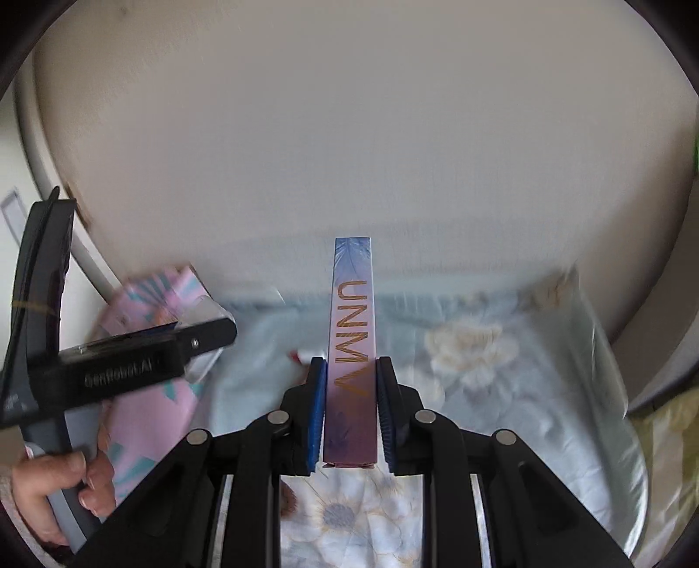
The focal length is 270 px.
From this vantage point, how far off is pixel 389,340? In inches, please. 14.4 inches.
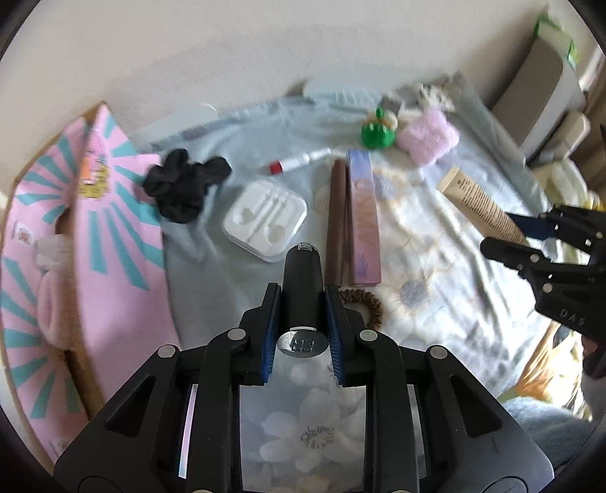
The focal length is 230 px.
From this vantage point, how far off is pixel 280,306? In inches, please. 4.1 inches.
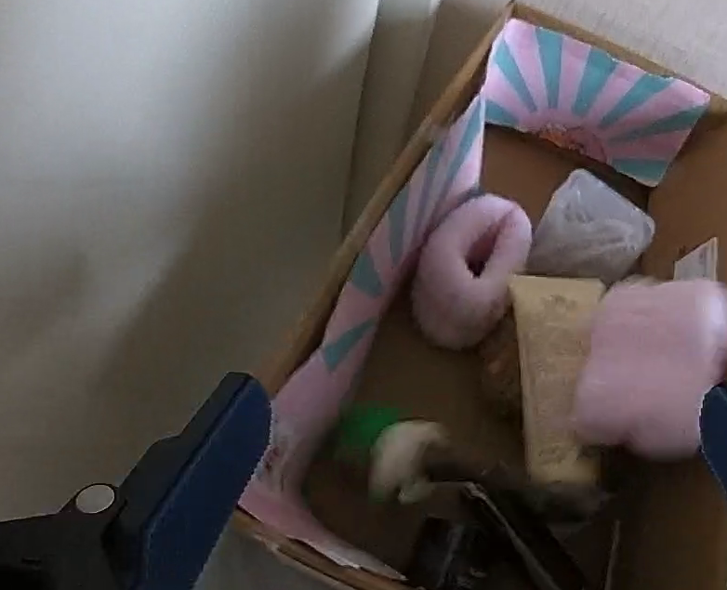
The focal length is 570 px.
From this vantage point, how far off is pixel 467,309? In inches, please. 10.6 inches.
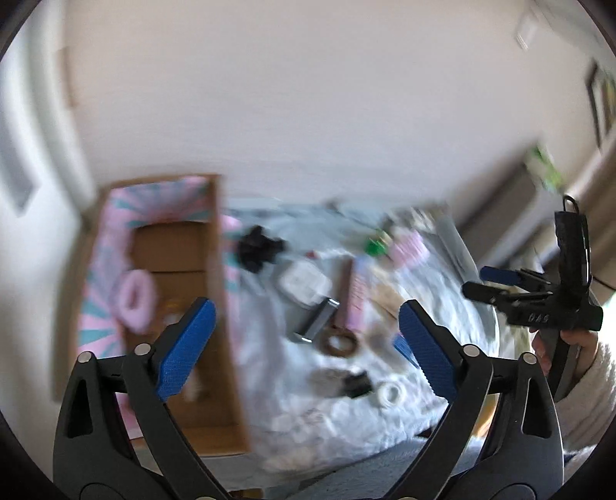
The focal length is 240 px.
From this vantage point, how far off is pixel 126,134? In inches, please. 8.2 inches.
